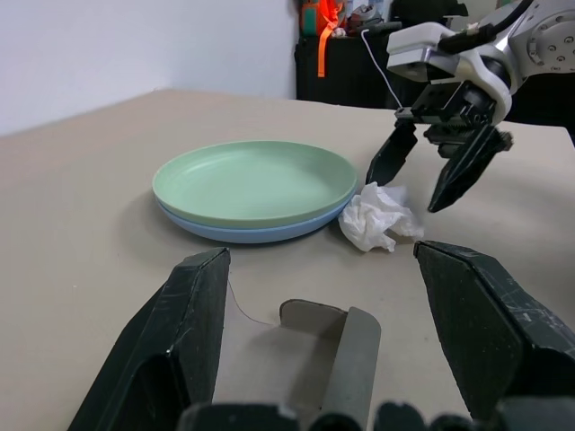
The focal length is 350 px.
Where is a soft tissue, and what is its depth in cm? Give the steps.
Pixel: (375, 211)
Edges: (344, 233), (405, 207)
Size in pixels = √((405 - 344)² + (233 - 207)²) = 66 px
Physical size ≈ 5.6 cm
Depth = focal length · physical size / size in pixels = 350 · 5.6 / 66 = 29.7 cm
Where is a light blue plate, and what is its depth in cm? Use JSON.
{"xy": [292, 231], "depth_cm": 27.8}
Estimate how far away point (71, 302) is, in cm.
23.2
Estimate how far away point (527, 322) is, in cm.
6.1
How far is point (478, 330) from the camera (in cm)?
7.1
